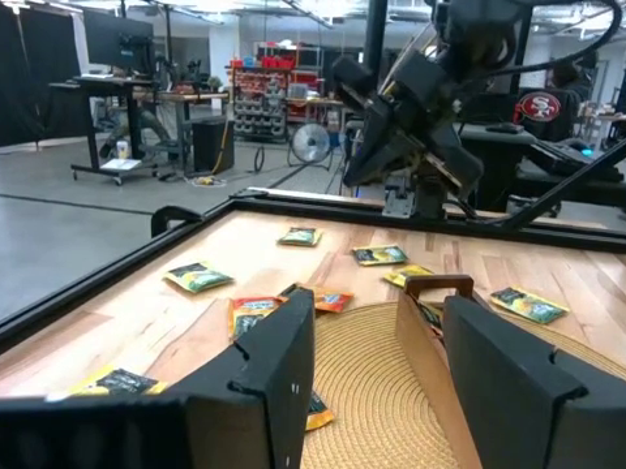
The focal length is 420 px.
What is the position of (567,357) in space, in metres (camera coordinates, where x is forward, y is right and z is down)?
(0.068, 0.044, 0.021)

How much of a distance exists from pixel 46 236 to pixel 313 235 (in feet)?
7.788

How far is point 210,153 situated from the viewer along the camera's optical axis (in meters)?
3.734

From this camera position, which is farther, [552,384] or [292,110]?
[292,110]

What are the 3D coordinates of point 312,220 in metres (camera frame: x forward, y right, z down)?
(0.721, 0.000, -0.023)

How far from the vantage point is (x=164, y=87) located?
383.5 centimetres

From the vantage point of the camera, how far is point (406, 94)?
0.369 m

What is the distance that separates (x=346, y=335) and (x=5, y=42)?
449.1cm

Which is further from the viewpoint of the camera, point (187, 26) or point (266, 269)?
point (187, 26)

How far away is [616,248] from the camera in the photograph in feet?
2.036

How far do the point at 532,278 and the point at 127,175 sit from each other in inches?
141.08

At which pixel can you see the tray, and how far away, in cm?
[428,331], 33.6 cm

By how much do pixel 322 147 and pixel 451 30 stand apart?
3.602 meters

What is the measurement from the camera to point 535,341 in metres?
0.075

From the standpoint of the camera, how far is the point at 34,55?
381.0cm

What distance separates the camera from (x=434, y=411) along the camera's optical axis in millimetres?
322

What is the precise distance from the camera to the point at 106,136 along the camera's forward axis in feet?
12.556

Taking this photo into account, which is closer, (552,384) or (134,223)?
(552,384)
